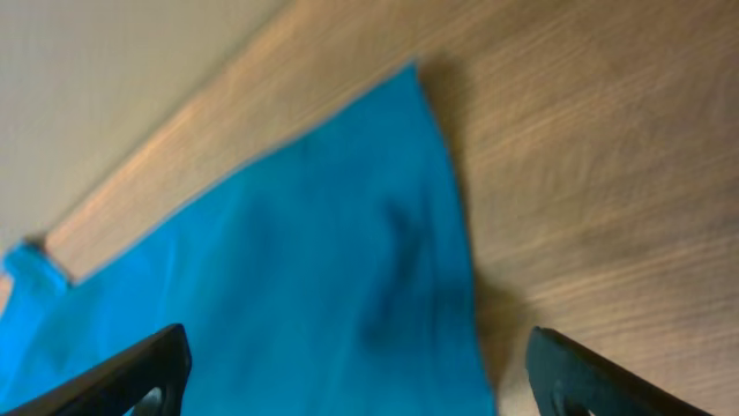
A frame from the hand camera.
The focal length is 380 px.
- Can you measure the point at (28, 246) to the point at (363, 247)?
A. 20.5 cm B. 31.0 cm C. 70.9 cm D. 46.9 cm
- D.
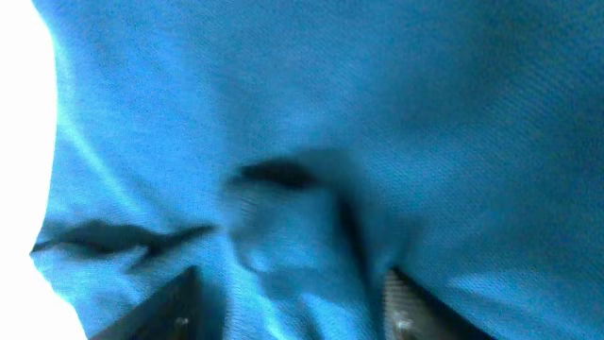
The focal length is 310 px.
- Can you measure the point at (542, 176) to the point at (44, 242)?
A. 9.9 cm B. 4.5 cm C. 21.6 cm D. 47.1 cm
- C.
